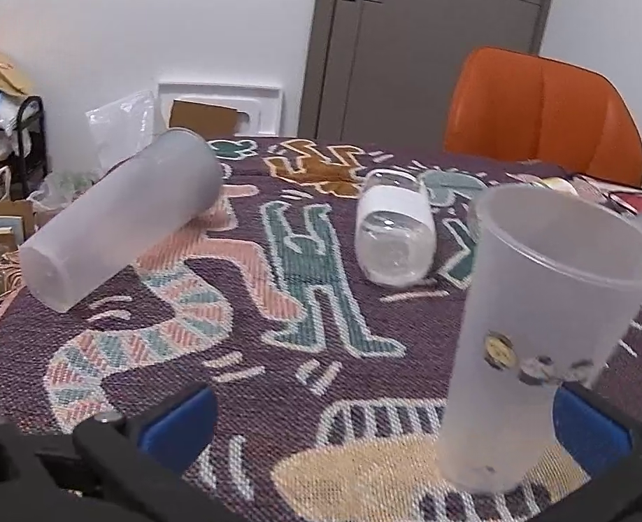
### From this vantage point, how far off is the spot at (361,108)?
around 1.88 m

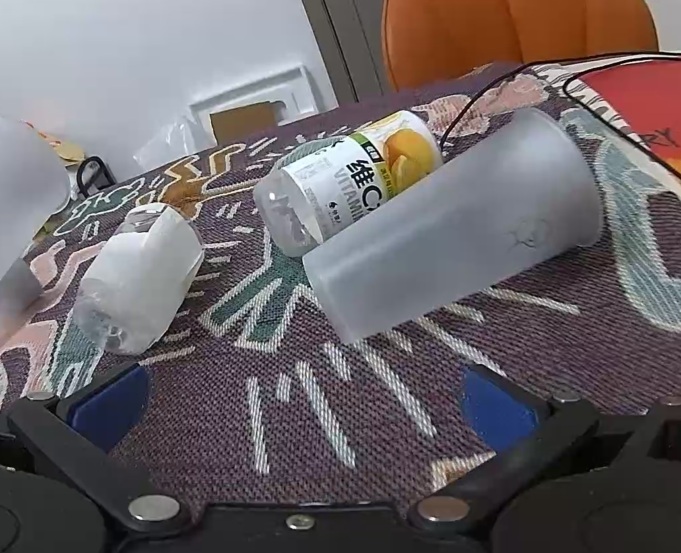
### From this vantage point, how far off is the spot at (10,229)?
around 0.22 m

